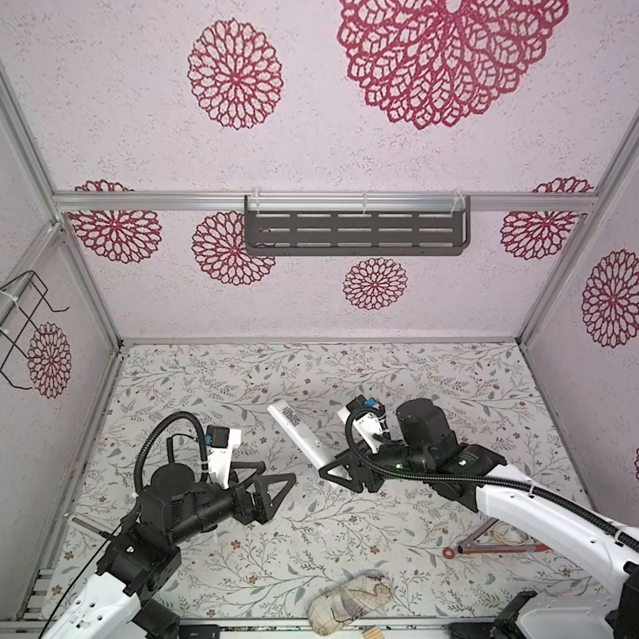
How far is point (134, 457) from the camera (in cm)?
99.8
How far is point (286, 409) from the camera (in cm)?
76.9
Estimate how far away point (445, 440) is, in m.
0.624
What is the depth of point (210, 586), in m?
0.821
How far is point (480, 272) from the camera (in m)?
1.120
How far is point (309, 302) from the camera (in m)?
1.190
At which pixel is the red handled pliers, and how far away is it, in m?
(468, 546), 0.855 m
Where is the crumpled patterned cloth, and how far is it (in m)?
(360, 594), 0.778 m
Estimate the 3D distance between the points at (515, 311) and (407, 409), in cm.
73.2
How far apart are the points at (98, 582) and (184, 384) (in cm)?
65.8
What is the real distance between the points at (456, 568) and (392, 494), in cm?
18.5
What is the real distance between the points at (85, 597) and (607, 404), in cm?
106.0
